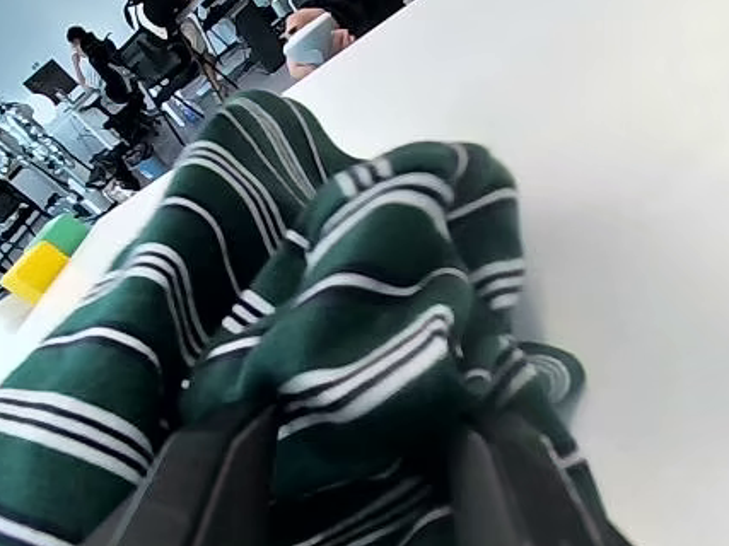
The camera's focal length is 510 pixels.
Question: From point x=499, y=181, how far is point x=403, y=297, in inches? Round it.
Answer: About 2 inches apart.

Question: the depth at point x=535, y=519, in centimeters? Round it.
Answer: The camera is 6 centimeters from point x=535, y=519.

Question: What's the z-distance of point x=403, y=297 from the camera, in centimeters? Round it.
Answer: Roughly 9 centimeters.

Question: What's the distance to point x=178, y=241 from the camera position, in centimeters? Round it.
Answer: That's 12 centimeters.

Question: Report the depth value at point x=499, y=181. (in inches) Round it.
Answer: About 5 inches from the camera.

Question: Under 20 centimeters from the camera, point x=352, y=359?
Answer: yes

